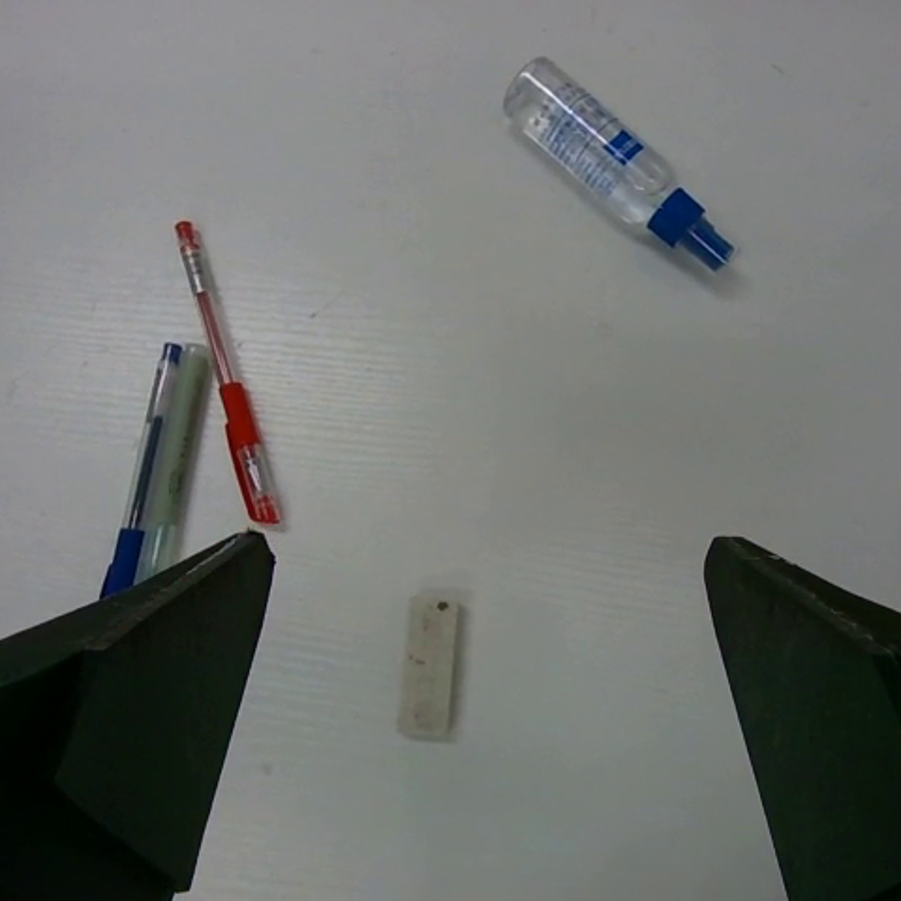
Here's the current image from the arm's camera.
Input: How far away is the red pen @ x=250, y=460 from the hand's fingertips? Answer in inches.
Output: 7.7
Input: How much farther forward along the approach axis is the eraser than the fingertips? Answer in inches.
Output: 1.8
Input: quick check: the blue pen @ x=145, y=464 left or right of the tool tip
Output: left
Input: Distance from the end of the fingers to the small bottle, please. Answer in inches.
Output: 9.4
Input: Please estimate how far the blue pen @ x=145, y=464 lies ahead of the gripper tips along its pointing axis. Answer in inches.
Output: 4.7
